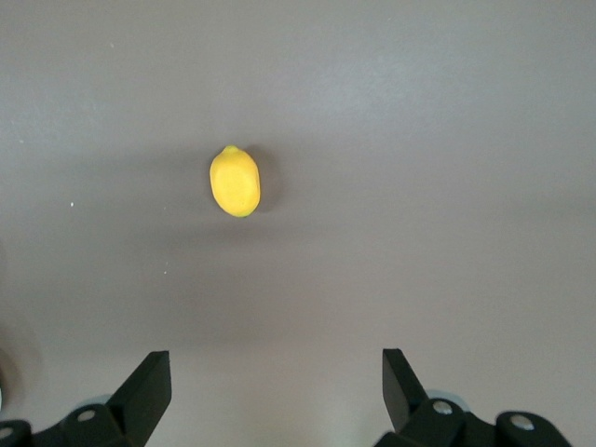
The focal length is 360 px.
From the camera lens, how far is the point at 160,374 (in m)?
0.139

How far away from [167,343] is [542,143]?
614 mm

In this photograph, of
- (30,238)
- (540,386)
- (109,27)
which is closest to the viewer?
(109,27)

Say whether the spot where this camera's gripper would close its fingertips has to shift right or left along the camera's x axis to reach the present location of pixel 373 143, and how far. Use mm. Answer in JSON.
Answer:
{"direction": "right", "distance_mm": 108}

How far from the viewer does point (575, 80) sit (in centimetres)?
44.9

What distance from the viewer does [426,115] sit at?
1.522 ft

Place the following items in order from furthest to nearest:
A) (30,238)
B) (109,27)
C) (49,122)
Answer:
(30,238), (49,122), (109,27)

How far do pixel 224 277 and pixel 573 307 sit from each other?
1.722 feet

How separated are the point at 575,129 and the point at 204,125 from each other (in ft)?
1.590

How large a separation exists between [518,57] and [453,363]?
0.448 m

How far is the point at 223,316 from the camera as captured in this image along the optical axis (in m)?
0.552

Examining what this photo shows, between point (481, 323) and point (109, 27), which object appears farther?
point (481, 323)

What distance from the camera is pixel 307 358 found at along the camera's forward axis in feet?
1.871

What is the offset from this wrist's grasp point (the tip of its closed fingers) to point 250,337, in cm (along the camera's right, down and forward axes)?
(-6.8, 11.6, 39.8)

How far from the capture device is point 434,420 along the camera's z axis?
9.9 centimetres

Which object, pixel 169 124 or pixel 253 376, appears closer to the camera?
pixel 169 124

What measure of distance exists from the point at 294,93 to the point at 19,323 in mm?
552

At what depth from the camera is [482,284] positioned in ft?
1.737

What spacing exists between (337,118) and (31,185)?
0.434 meters

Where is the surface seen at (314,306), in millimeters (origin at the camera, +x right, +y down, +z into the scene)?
(21, 124, 544)

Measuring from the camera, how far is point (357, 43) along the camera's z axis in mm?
441

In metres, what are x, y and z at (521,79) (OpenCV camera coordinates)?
(0.279, -0.183, 0.450)

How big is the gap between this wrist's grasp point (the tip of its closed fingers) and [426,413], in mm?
77

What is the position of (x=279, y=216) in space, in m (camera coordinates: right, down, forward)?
(-0.029, -0.012, 0.506)

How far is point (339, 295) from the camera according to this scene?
1.767 ft

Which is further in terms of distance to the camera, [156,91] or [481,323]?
[481,323]

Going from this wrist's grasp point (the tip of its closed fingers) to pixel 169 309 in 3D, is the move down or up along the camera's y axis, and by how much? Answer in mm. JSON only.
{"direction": "down", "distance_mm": 70}
